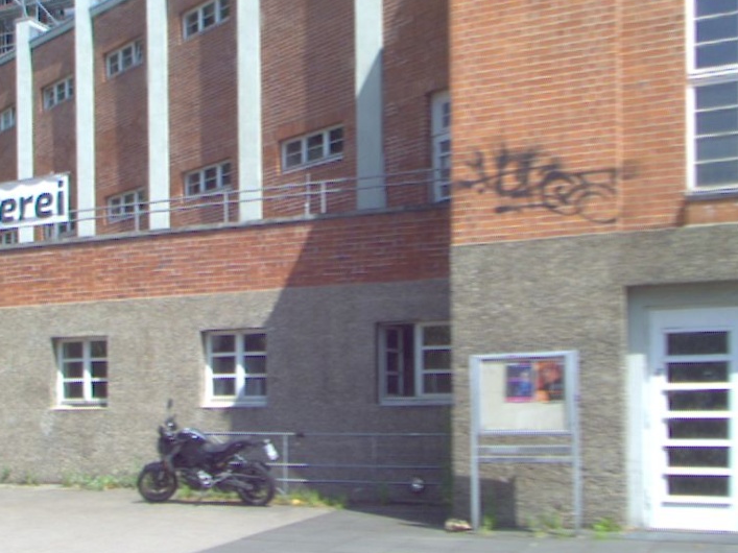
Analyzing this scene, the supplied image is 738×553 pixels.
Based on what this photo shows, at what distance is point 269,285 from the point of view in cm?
1591

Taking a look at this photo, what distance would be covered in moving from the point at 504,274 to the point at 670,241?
1.73 metres

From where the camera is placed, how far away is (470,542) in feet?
34.3

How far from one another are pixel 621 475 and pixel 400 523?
8.65ft

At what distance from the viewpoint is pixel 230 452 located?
13.4 metres

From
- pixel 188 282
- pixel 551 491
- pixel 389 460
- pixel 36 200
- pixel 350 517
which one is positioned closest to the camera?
pixel 551 491

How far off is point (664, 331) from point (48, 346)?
10.5 meters

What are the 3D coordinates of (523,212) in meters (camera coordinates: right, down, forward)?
(1.67, -0.65, 11.74)

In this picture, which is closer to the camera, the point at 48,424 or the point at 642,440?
the point at 642,440

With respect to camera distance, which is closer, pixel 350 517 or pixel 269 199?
pixel 350 517

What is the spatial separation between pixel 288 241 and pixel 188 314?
206cm

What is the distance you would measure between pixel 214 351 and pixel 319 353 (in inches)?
81.2

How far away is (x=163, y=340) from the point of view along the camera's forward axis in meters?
16.5

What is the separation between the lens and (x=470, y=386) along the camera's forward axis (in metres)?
11.6

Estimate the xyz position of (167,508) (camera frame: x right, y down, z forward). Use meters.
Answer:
(-2.73, 3.00, 13.42)

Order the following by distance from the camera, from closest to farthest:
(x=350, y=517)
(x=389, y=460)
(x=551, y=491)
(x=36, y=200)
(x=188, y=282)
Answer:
(x=551, y=491), (x=350, y=517), (x=389, y=460), (x=188, y=282), (x=36, y=200)

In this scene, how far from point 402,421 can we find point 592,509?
4.35 metres

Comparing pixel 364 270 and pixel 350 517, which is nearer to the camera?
pixel 350 517

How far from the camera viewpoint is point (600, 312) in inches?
446

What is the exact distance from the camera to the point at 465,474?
1162 centimetres

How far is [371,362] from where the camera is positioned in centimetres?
1526

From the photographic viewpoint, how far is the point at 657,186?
1145cm

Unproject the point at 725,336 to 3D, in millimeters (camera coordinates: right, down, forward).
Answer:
(3685, 641, 11219)
